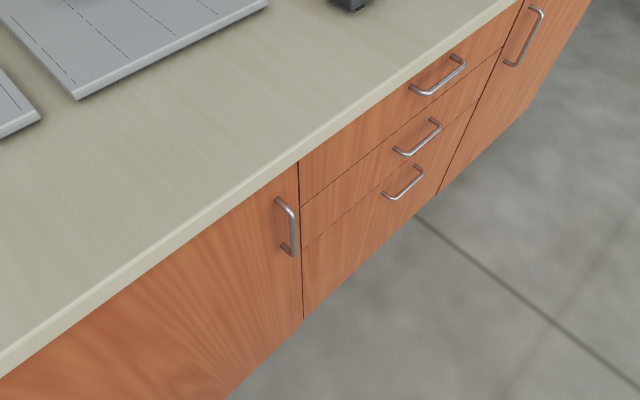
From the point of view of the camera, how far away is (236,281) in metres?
0.612

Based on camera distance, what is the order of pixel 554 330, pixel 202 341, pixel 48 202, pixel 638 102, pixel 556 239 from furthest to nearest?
pixel 638 102 → pixel 556 239 → pixel 554 330 → pixel 202 341 → pixel 48 202

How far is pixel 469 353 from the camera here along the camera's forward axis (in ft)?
3.709

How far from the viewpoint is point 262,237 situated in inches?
23.00

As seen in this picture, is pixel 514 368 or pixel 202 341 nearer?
pixel 202 341

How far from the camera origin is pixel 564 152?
1.552 metres

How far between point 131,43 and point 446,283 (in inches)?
41.72

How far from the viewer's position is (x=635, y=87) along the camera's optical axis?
5.812 ft

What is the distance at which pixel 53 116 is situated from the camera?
0.475 metres

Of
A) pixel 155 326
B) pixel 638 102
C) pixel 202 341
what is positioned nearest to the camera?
pixel 155 326

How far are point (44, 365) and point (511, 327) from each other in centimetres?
114.6

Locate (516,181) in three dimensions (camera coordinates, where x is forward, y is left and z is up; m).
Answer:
(1.470, -0.709, 0.067)

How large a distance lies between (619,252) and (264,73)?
53.13 inches

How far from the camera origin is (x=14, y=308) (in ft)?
1.143

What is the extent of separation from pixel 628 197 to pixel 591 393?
73.5 cm

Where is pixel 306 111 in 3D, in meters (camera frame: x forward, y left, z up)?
(0.489, 0.016, 0.106)

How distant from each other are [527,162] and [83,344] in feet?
5.002

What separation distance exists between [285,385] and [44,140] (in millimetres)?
861

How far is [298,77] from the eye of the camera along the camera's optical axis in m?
0.523

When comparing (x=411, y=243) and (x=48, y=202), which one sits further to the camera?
(x=411, y=243)

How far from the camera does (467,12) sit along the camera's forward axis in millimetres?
613

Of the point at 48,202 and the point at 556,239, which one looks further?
the point at 556,239

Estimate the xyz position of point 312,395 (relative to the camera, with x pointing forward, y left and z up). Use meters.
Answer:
(1.062, 0.020, -0.510)
